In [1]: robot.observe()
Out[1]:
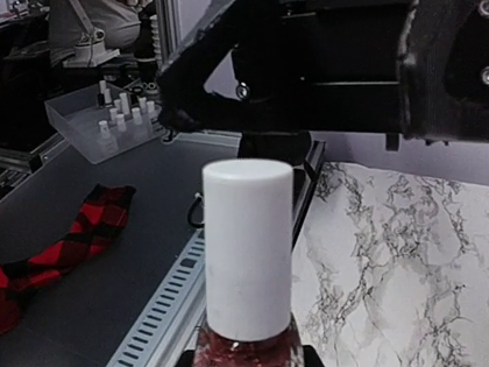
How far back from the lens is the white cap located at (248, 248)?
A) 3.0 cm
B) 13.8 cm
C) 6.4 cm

C

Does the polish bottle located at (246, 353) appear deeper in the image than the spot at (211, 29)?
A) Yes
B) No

B

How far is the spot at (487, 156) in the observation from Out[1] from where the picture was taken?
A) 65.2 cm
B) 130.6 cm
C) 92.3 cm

A

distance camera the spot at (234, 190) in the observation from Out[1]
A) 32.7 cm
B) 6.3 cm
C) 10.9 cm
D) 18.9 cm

B

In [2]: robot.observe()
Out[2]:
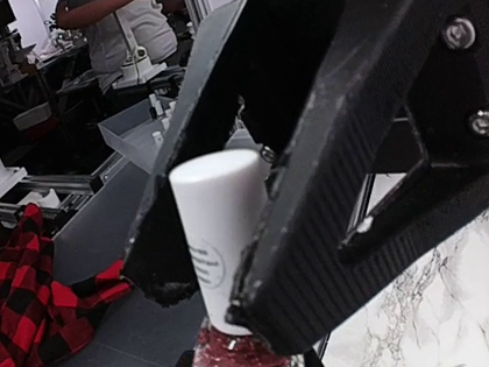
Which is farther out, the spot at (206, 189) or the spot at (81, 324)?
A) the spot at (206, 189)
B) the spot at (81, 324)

B

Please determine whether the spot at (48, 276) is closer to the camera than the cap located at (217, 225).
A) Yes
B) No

B

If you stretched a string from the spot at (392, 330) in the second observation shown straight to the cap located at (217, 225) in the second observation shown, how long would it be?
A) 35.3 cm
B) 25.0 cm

A

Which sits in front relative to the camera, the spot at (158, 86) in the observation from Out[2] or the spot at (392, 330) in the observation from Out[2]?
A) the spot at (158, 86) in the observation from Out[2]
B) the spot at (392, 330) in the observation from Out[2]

B

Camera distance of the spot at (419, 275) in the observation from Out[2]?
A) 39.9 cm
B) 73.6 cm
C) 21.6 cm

A

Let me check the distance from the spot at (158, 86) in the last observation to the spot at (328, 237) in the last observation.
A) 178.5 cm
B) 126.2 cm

B

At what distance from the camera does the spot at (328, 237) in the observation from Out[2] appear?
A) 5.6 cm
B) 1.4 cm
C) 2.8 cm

A

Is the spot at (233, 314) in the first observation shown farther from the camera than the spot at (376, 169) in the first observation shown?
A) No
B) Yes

A

